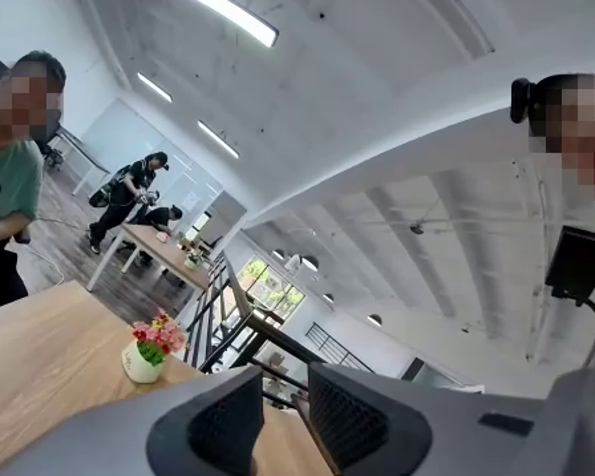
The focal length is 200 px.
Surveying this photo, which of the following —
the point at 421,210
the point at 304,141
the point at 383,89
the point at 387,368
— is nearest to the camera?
the point at 383,89

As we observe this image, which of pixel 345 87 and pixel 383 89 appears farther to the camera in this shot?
pixel 345 87

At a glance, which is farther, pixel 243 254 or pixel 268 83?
pixel 243 254

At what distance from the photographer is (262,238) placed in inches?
264.57

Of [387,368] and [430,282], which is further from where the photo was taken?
[387,368]

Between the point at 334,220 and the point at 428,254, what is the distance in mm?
2356

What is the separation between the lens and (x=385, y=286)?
5.923 meters

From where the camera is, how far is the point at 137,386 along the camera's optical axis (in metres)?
0.352

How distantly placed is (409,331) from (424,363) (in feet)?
3.873

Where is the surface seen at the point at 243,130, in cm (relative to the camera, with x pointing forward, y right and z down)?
(463.7, -127.9, -267.3)

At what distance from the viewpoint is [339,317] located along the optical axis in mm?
6411

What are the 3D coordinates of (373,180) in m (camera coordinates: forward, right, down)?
(1.301, 0.507, -0.390)

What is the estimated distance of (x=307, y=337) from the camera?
6.335 meters

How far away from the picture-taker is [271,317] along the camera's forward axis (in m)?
5.987

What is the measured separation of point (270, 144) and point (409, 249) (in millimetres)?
3864

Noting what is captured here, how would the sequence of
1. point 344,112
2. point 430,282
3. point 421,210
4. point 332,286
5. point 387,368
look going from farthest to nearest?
point 332,286, point 387,368, point 430,282, point 421,210, point 344,112

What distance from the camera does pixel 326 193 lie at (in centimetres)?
185.5

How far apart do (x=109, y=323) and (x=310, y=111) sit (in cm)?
359.1

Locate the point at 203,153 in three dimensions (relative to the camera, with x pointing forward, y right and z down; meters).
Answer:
(4.772, -2.376, -2.248)

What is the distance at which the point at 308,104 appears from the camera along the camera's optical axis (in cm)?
294.5

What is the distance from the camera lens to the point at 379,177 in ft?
4.106

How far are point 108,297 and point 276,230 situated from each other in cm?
561.6

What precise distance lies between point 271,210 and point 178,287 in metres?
2.239
